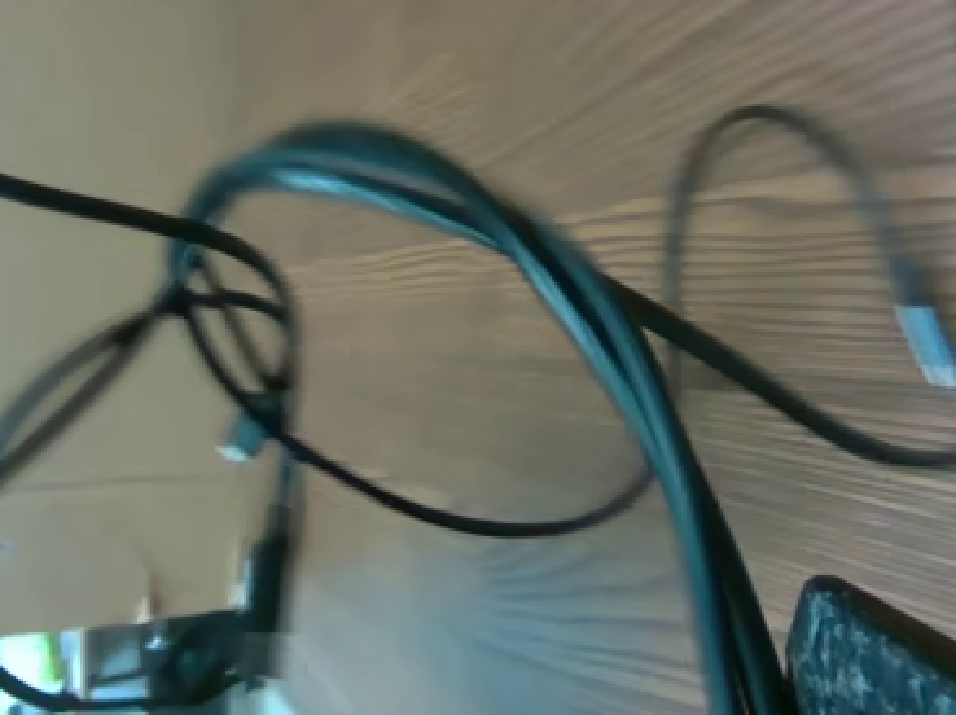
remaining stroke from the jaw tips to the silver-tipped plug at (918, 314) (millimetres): 172
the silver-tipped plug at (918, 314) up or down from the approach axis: down
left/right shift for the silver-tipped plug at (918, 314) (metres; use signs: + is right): 0.17
